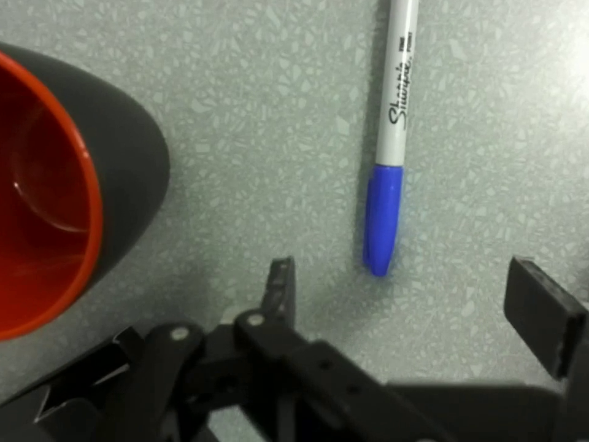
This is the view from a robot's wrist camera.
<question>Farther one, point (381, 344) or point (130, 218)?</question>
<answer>point (381, 344)</answer>
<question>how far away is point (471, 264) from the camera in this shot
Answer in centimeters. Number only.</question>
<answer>20.8</answer>
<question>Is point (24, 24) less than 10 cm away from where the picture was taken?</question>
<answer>no</answer>
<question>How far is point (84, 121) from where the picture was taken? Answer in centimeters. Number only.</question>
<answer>12.9</answer>
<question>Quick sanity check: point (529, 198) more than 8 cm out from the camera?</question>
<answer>yes</answer>
